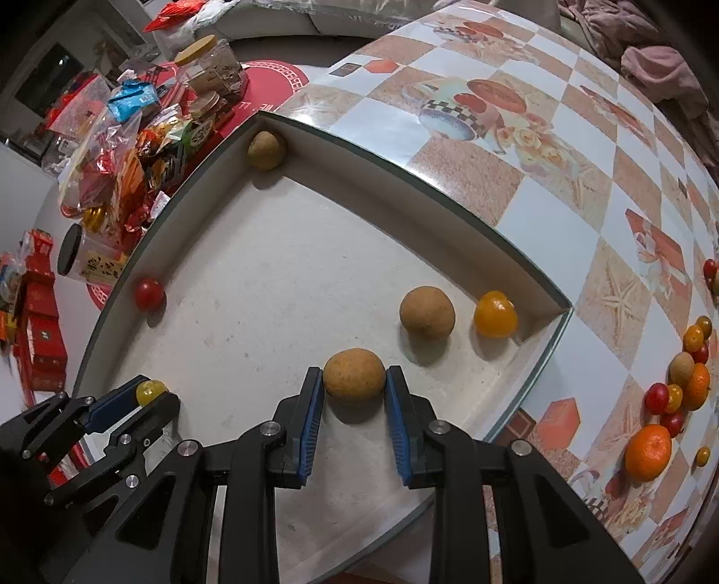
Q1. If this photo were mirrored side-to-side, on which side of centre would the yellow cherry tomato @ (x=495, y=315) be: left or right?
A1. left

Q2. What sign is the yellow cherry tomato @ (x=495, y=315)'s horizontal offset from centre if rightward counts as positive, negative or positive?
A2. positive

